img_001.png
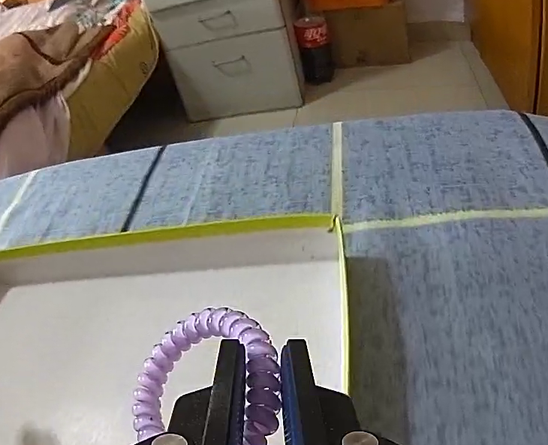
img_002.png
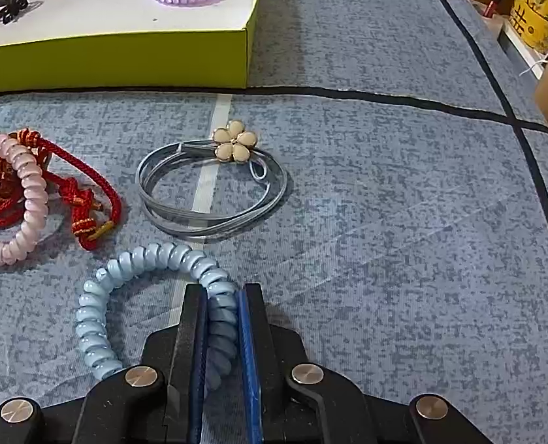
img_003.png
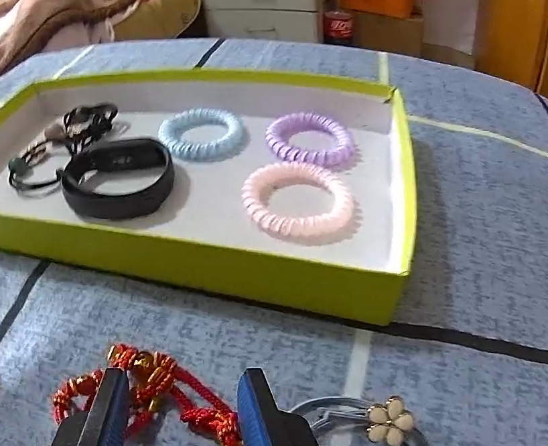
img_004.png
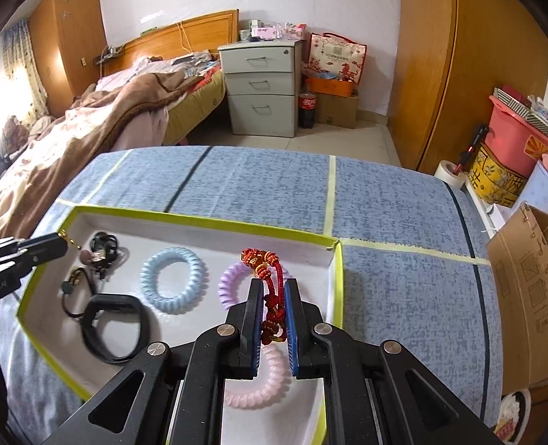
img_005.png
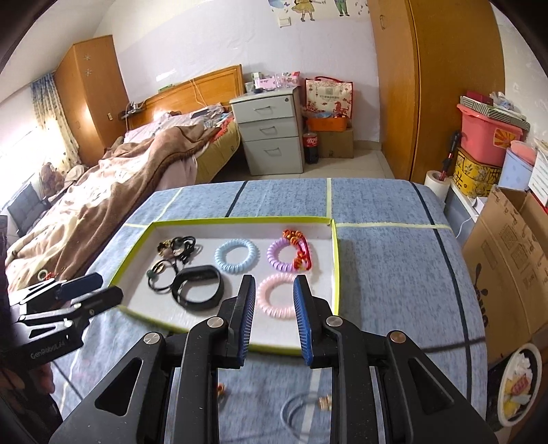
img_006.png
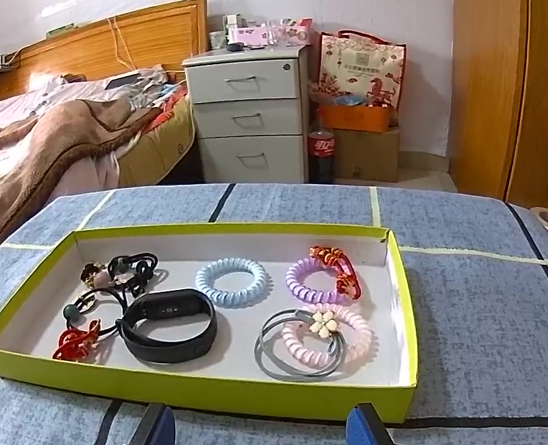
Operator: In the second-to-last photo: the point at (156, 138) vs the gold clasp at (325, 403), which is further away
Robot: The point at (156, 138) is farther.
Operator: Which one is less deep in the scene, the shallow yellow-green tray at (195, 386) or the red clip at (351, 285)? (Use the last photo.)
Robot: Looks like the shallow yellow-green tray.
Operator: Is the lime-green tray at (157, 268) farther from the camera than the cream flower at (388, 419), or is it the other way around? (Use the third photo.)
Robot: The lime-green tray is the more distant one.
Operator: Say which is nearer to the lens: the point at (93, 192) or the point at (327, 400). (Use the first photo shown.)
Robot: I'd say the point at (327, 400).
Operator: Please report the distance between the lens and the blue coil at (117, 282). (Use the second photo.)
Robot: Depth: 0.126 m.
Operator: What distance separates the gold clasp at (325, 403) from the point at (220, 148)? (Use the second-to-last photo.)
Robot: Close to 1.228 m.
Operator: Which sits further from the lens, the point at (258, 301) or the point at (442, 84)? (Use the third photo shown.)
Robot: That's the point at (442, 84).
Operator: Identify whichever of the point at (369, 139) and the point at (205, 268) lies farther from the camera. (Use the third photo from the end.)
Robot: I'd go with the point at (369, 139).
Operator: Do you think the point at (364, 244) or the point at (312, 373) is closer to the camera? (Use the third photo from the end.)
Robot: The point at (312, 373) is closer.
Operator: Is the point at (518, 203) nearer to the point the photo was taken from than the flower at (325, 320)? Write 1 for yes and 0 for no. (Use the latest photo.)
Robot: 0
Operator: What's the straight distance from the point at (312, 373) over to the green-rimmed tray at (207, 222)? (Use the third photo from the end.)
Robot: The distance is about 0.123 m.
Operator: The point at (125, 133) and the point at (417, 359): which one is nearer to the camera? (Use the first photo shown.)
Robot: The point at (417, 359) is closest.
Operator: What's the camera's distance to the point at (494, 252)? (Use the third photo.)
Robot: 0.189 m or so.
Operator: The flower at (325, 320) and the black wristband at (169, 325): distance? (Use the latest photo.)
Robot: It's about 0.107 m.
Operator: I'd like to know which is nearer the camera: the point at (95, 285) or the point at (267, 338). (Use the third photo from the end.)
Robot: The point at (267, 338) is nearer the lens.
